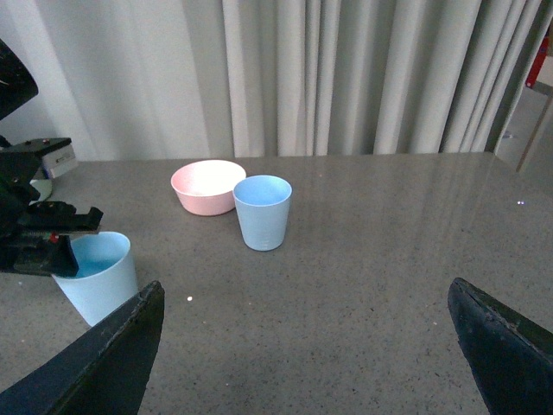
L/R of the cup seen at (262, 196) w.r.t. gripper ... left
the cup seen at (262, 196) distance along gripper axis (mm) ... 359
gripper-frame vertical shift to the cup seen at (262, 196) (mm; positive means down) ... 157
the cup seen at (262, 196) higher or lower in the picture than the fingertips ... higher
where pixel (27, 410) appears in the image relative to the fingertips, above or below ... below
